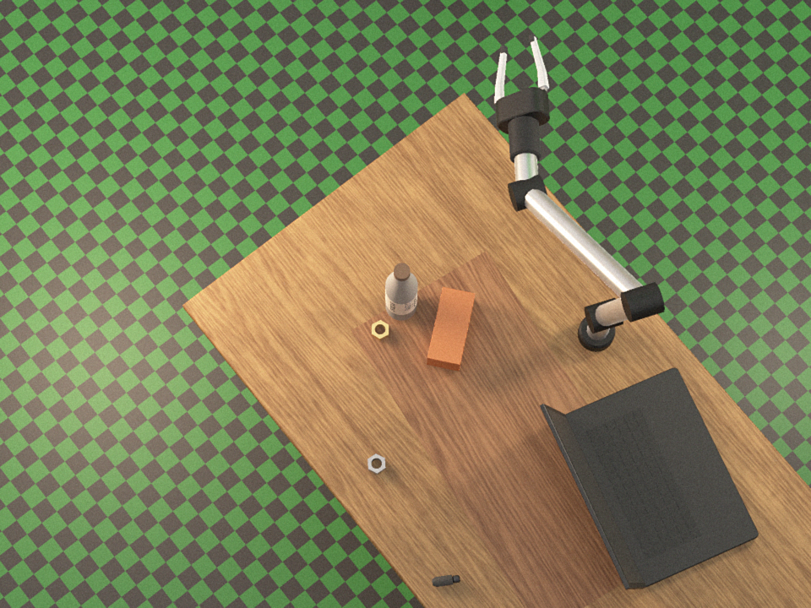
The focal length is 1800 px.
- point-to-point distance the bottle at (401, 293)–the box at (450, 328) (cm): 15
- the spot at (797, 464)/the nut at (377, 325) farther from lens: spot at (797, 464)
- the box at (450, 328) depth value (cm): 338
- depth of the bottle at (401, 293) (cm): 329
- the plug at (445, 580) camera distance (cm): 329
